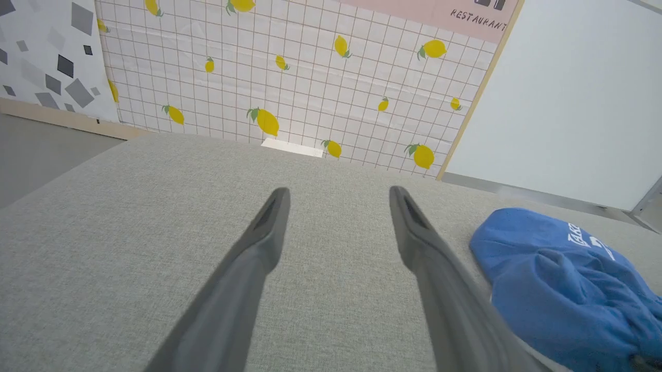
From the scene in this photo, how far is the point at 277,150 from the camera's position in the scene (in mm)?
433

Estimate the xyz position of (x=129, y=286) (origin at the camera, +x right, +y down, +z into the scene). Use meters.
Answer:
(-0.155, 0.086, 0.189)

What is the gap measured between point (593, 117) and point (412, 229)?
4.609ft

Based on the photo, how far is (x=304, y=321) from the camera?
0.191 meters

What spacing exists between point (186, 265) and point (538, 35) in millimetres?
1210

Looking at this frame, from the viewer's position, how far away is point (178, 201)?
27.7 cm

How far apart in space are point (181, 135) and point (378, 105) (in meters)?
0.628

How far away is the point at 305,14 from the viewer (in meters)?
0.741

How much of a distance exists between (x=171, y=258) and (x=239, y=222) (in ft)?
0.226

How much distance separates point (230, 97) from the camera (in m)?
0.888

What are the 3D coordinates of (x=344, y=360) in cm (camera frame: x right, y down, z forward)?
(1.1, 13.1, 17.4)

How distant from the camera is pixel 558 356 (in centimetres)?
17.2

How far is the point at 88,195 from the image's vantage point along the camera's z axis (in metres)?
0.267

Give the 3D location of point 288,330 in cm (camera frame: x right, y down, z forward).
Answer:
(-3.0, 11.5, 18.4)

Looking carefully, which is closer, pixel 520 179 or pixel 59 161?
pixel 59 161

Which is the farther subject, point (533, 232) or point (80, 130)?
point (80, 130)

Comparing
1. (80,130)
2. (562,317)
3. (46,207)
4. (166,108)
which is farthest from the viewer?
(80,130)

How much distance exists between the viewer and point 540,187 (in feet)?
3.816

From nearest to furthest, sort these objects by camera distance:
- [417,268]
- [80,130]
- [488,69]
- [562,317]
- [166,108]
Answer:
[417,268]
[562,317]
[488,69]
[166,108]
[80,130]

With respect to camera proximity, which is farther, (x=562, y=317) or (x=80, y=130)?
(x=80, y=130)

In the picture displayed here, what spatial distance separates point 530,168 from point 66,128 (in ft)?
6.633

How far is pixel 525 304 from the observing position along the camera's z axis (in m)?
0.199

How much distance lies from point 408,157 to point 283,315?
2.788ft
